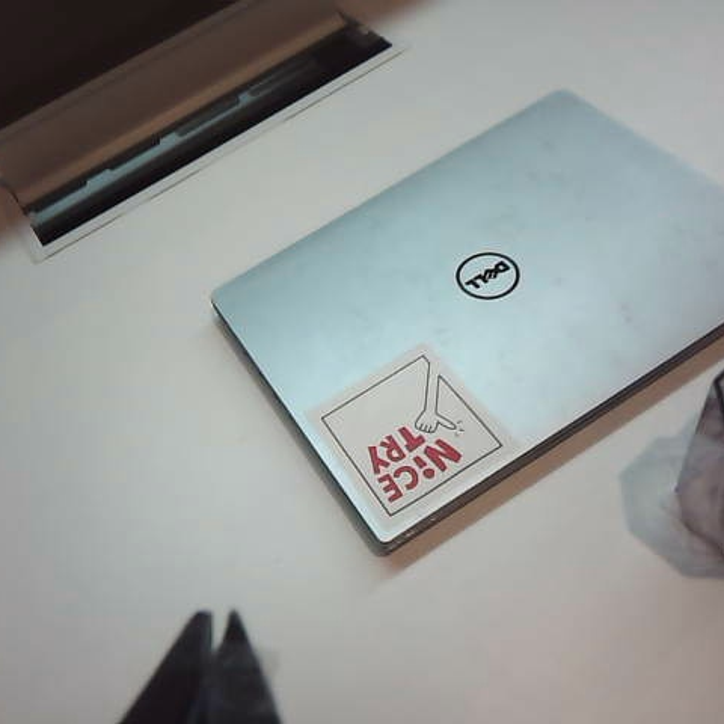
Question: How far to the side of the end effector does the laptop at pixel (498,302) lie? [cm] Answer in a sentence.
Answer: The side offset from the fingertips to the laptop at pixel (498,302) works out to 14.5 centimeters right.

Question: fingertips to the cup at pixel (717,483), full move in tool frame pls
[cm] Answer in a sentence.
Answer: In the end effector's frame, the offset from the fingertips to the cup at pixel (717,483) is 24.1 centimeters right, 15.8 centimeters down and 23.2 centimeters forward.

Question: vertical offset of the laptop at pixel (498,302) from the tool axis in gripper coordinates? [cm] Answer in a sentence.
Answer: The up/down move of the end effector in its own frame that lines it up with the laptop at pixel (498,302) is 10.1 centimeters down.

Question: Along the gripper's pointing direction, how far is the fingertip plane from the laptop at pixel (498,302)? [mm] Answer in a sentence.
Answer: The fingertips would draw even with the laptop at pixel (498,302) after a forward move of 345 millimeters.

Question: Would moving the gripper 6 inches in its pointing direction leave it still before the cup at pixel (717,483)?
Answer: yes

